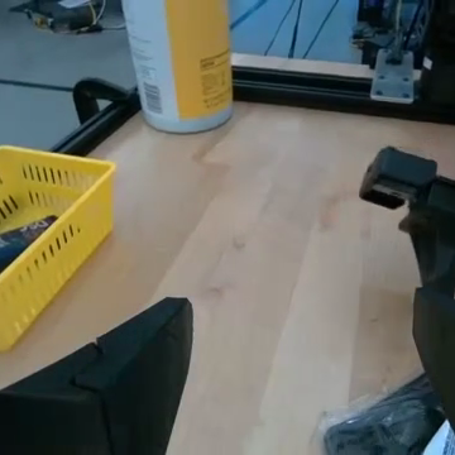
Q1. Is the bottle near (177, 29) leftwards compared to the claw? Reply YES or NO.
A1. YES

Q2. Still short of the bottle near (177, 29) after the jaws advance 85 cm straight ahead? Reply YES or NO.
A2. NO

